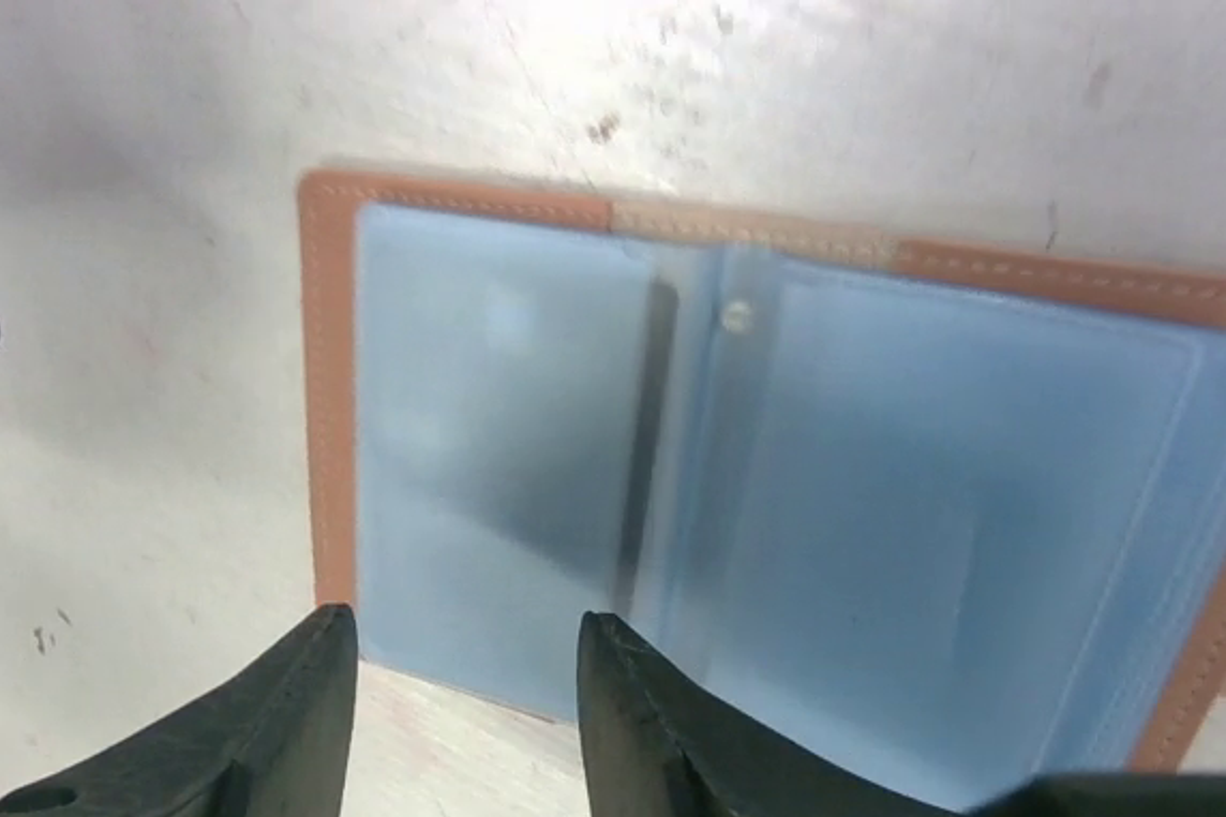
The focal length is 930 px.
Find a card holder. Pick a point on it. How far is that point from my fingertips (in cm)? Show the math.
Where the fingertips would meet: pixel (462, 627), depth: about 14.9 cm
Card holder: pixel (894, 483), depth: about 15.1 cm
Ahead = object depth - fingertip depth = 15.1 - 14.9 = 0.2 cm
Right of the fingertips: about 7.0 cm
Down from the fingertips: about -2.3 cm
Distance = sqrt(ahead^2 + right^2 + down^2) = sqrt(0.2^2 + 7.0^2 + (-2.3)^2) = 7.4 cm
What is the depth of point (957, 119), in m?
0.127
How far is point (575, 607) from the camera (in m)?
0.186
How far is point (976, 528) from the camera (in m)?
0.148
